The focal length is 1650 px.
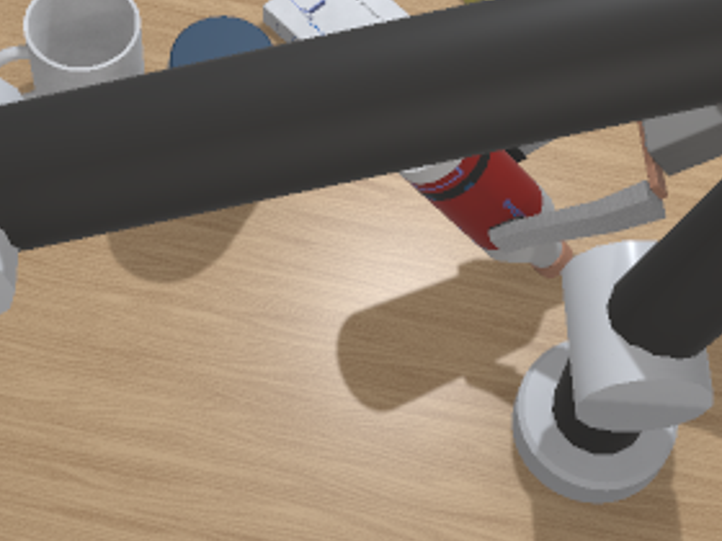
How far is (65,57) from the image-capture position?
49.88 inches

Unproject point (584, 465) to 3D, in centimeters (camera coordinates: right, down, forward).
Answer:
(15.1, 13.1, 112.1)

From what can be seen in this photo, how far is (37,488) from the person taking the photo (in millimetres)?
1127

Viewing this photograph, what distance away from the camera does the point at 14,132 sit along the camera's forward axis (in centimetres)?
70.9

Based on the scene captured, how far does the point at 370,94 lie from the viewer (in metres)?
0.69

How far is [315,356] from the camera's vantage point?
1.18 m

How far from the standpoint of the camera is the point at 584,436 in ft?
3.63

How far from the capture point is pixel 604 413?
1021mm

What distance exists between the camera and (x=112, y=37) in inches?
49.21

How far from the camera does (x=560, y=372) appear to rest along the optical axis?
115.1cm
